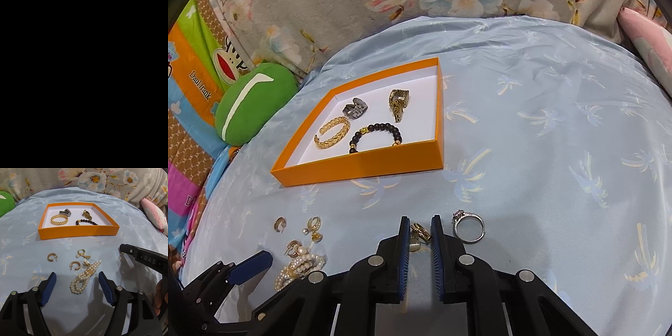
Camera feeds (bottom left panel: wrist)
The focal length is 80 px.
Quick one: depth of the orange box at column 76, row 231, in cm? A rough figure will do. roughly 18 cm
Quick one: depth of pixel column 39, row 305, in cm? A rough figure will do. roughly 5 cm
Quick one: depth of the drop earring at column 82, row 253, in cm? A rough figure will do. roughly 15 cm
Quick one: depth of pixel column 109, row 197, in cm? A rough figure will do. roughly 47 cm
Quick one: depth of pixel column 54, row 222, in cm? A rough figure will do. roughly 21 cm
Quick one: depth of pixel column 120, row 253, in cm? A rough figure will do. roughly 17 cm
